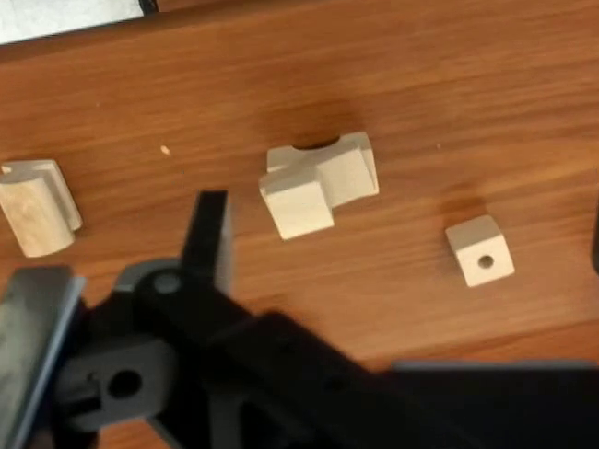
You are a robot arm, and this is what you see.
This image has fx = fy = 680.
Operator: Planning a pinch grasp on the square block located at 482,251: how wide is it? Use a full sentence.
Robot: The real-world width of the square block located at 482,251 is close to 0.032 metres.
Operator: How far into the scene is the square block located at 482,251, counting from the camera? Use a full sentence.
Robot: Seen from the camera, the square block located at 482,251 lies at a depth of 0.420 metres.
